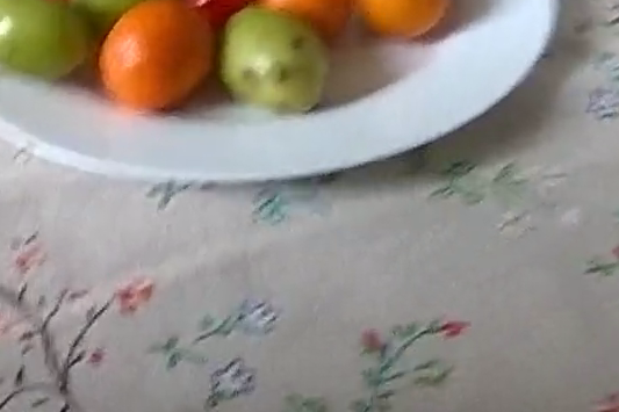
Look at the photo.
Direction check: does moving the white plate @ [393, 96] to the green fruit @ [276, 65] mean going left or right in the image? left
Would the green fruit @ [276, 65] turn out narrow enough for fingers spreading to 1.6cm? No.
